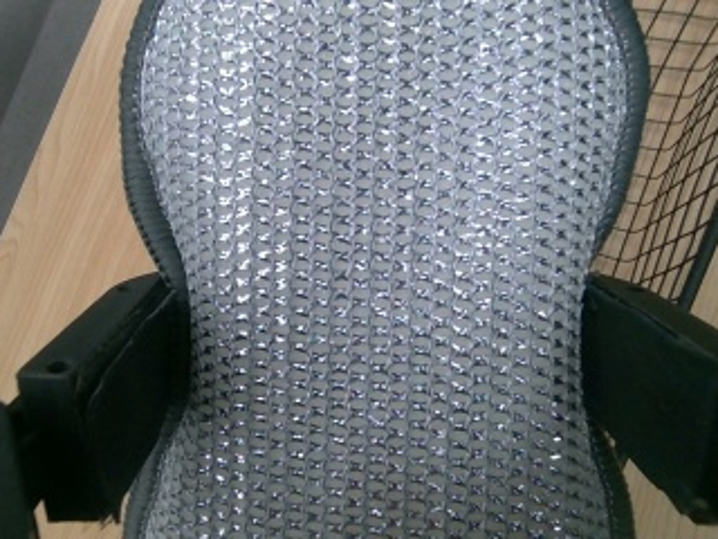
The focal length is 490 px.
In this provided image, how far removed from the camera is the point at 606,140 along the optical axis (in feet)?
0.267

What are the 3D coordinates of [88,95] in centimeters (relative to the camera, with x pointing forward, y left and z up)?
(33.8, 19.7, 12.7)

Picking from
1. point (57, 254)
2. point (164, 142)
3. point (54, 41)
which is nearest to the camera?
point (164, 142)

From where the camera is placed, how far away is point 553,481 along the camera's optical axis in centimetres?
8.3

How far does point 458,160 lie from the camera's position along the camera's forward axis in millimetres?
79

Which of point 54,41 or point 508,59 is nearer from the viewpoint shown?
point 508,59

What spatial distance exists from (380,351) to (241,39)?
0.178 ft

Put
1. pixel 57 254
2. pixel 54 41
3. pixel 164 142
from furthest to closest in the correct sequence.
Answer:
pixel 54 41
pixel 57 254
pixel 164 142

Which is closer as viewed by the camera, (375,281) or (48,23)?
(375,281)

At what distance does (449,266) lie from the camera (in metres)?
0.079

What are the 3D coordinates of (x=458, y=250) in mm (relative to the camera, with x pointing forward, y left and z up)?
(80, -16, 3)

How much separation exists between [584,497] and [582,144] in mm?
58

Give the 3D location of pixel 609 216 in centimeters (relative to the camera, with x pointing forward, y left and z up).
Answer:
(8.3, -4.1, 0.9)

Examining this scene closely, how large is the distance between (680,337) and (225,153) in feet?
0.232

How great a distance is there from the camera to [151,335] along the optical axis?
73 millimetres

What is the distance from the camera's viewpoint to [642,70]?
82 millimetres

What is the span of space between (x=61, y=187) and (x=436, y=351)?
0.349 m

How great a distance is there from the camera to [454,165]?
0.078 metres

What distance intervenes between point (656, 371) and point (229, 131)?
72mm

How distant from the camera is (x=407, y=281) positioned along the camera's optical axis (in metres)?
0.079

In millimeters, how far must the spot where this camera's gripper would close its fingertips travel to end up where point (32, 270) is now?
321

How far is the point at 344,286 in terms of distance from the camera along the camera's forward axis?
0.258 feet

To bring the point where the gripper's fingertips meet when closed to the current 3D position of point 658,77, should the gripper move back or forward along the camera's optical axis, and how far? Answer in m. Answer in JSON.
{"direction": "forward", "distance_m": 0.121}

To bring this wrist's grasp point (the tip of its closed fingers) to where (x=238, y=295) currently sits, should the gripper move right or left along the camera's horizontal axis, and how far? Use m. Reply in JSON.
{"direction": "left", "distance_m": 0.019}

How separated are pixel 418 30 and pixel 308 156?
0.026 m

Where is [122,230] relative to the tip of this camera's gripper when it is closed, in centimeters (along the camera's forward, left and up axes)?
(20.0, 15.9, 3.4)

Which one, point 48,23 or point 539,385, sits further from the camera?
point 48,23
